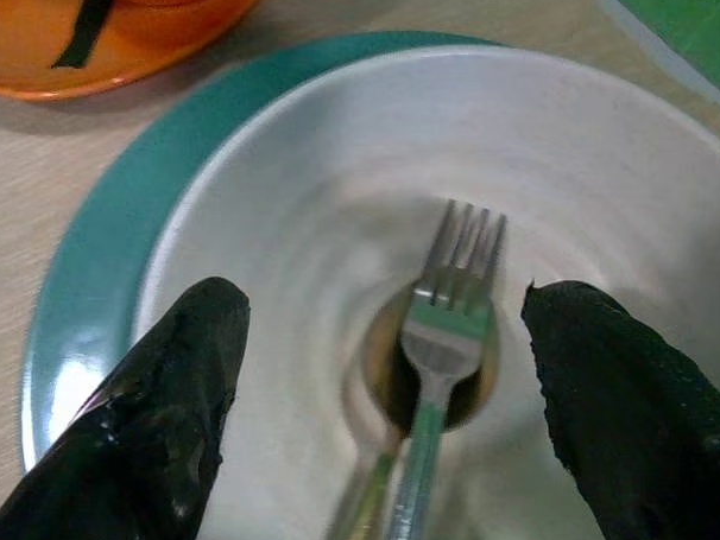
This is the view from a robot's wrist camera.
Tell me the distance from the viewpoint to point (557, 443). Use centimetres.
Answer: Around 9.0 centimetres.
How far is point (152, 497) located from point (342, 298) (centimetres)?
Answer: Around 8.8 centimetres.
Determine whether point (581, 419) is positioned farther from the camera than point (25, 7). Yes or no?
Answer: No.
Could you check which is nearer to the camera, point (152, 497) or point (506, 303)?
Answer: Point (152, 497).
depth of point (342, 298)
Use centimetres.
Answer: Around 14.4 centimetres.
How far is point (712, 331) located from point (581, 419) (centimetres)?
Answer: Around 7.2 centimetres.
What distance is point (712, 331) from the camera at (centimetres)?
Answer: Around 12.7 centimetres.
